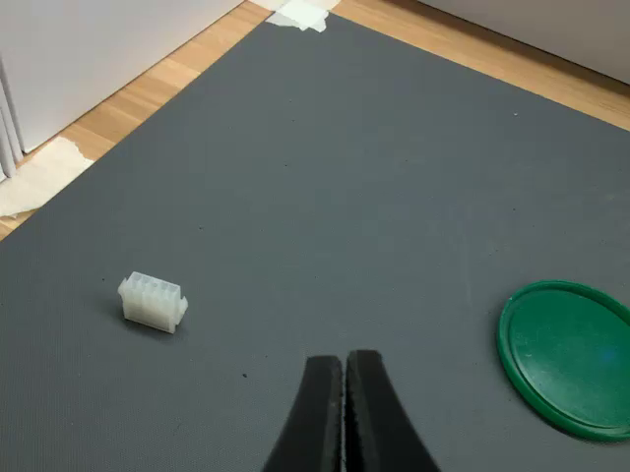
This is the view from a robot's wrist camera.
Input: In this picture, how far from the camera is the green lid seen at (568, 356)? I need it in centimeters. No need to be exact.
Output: 30
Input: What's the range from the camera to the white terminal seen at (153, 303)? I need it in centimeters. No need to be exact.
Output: 26
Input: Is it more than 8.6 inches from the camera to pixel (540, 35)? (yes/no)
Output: Yes.
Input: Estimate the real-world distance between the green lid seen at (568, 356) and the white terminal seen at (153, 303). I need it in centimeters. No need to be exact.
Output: 20
